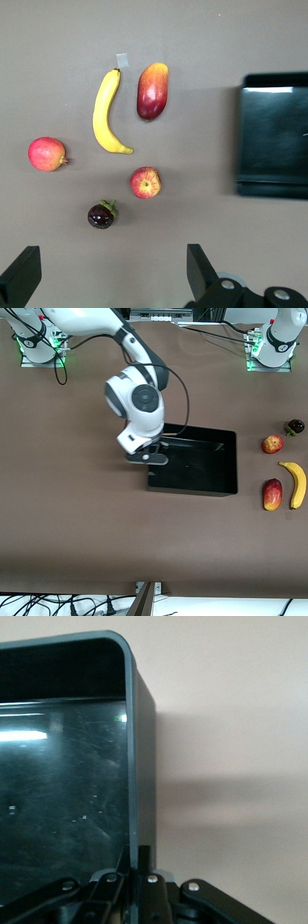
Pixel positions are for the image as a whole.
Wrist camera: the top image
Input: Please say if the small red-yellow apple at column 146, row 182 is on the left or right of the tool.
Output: Right, as far as I can tell.
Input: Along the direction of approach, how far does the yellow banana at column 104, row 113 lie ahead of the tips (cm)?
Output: Around 38.9 centimetres forward.
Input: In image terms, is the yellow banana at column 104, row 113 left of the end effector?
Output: Yep.
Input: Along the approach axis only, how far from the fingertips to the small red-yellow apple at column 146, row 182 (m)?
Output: 0.370 metres along the approach axis.
